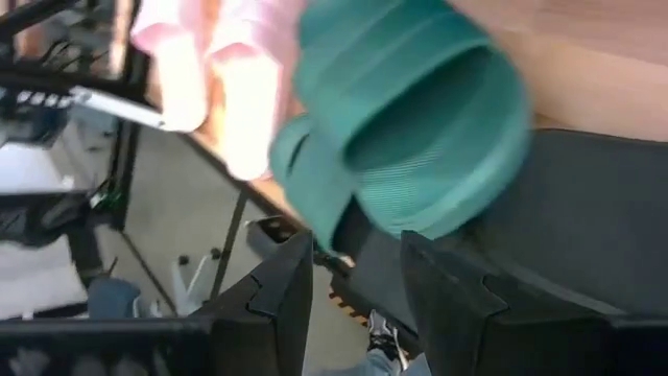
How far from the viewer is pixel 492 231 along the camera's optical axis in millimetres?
179

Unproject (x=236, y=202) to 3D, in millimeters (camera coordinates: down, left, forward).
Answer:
(87, 511, 1801)

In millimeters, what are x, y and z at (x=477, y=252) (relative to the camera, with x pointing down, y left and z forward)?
(34, -75, 175)

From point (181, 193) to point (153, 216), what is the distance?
1.471 feet

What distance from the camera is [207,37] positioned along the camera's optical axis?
0.47 m

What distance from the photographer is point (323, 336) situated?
4.786 feet

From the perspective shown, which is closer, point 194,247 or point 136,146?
point 136,146

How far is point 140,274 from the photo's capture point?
260.9cm

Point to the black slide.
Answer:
(585, 230)

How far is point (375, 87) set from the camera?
0.17 metres

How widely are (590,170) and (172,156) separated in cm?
238.4

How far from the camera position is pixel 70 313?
2.31 metres

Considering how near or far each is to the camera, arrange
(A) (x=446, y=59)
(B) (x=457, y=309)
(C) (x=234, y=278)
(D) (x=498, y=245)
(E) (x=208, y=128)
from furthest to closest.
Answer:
(C) (x=234, y=278), (E) (x=208, y=128), (D) (x=498, y=245), (A) (x=446, y=59), (B) (x=457, y=309)

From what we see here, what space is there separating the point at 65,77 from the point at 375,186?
21.94 inches

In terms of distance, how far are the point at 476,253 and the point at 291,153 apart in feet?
0.59

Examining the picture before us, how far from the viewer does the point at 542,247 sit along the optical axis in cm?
17.2

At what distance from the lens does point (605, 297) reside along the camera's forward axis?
0.515ft

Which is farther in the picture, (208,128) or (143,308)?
(143,308)
